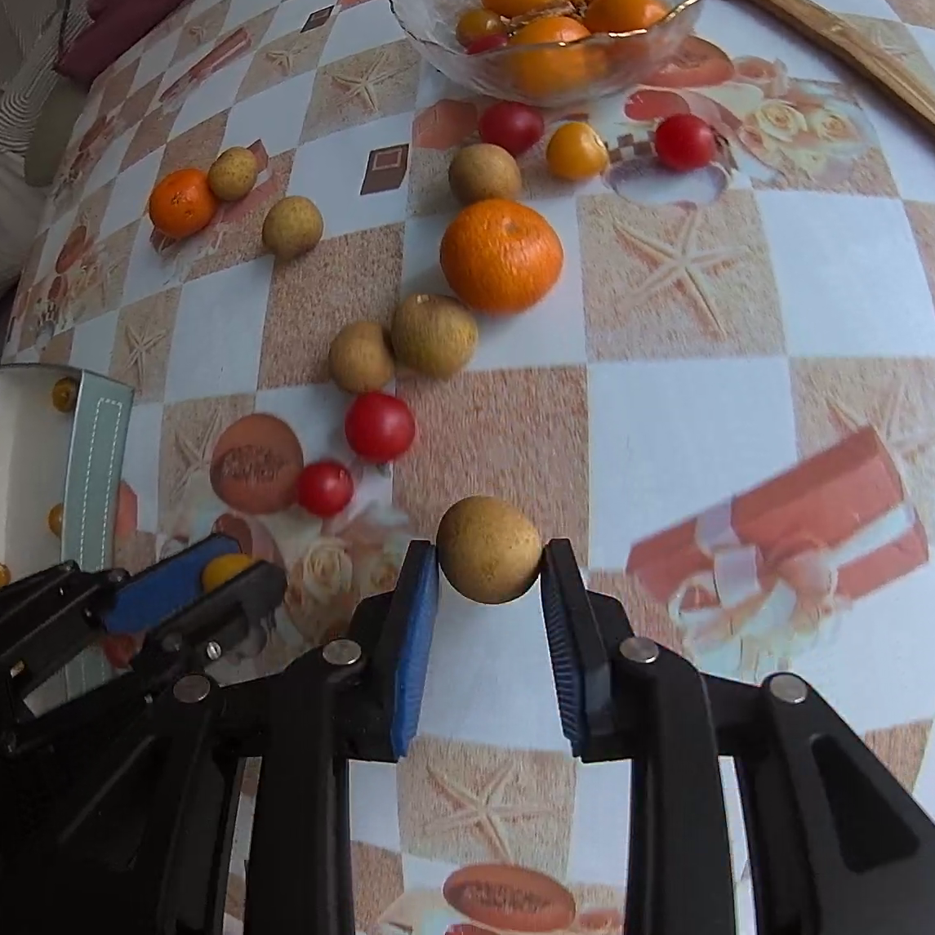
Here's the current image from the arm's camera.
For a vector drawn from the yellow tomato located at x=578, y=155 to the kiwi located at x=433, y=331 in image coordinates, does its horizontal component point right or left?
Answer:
left
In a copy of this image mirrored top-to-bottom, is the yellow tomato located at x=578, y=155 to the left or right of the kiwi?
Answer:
right
